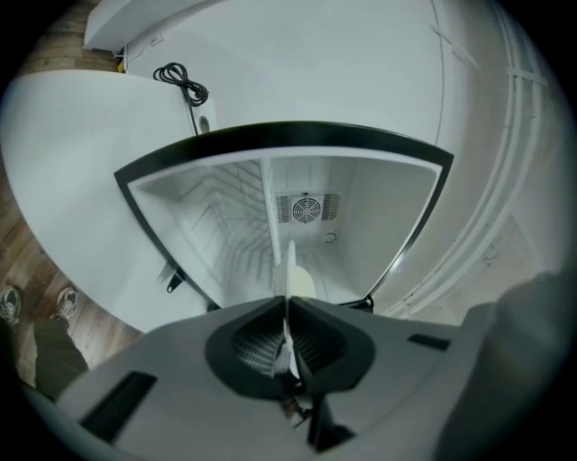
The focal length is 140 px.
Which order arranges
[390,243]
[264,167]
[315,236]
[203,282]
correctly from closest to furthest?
[264,167] → [390,243] → [203,282] → [315,236]

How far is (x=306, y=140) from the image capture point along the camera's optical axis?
0.342 feet

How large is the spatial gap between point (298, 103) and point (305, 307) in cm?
68.1

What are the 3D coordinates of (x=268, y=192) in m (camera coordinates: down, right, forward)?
(-0.050, -0.027, 0.179)

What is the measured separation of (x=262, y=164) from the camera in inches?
5.88

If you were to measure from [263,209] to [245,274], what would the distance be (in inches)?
8.55

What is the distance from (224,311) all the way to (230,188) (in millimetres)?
321

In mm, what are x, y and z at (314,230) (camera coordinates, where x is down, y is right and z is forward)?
(3, 86, 440)

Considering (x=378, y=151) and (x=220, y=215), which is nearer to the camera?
(x=378, y=151)

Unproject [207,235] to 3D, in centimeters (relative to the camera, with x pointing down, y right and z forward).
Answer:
(1.5, -18.9, 29.4)

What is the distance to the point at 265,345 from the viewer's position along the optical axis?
79 mm

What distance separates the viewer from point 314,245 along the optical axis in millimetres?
487

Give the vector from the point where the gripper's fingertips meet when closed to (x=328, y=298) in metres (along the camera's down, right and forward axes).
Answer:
(0.143, 0.107, 0.243)

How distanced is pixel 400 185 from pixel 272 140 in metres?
0.226

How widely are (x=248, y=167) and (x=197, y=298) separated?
1.170ft

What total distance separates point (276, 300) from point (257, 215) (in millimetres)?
318

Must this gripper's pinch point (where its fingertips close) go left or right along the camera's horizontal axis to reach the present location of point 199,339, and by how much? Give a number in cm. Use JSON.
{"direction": "left", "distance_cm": 4.6}

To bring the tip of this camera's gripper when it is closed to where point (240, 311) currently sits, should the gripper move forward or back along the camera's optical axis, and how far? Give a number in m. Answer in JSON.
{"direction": "back", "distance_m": 0.034}

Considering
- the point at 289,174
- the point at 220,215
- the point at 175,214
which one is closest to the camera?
the point at 175,214

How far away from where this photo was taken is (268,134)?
3.92 inches

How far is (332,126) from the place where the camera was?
0.316 ft

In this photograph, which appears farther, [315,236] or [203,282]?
[315,236]

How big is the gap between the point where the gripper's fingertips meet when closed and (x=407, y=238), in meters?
0.220

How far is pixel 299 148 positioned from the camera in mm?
108

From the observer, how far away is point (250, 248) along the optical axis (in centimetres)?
47.7

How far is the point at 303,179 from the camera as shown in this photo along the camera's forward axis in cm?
33.3

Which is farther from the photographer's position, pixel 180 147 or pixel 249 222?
pixel 249 222
